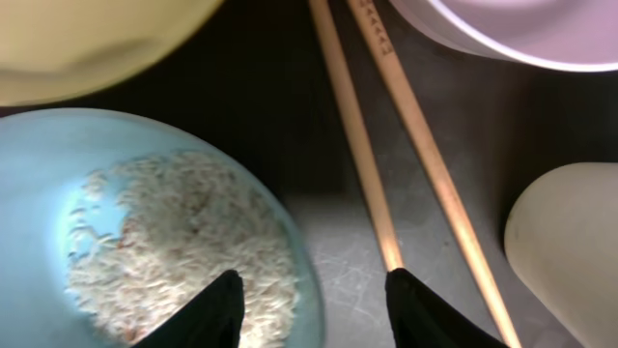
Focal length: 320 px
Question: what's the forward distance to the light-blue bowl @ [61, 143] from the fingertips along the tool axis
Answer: It's 3.1 cm.

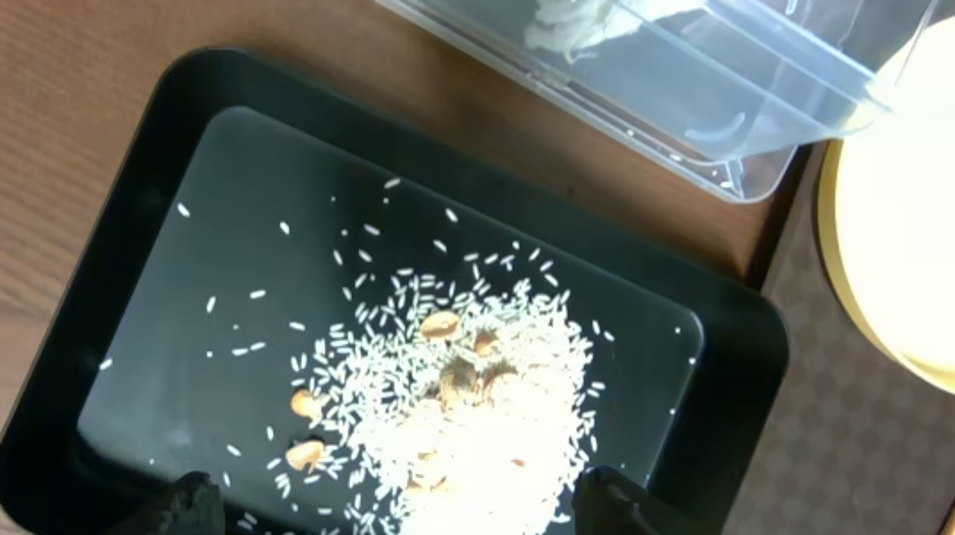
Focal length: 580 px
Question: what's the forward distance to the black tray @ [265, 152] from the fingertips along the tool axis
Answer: It's 17.4 cm.

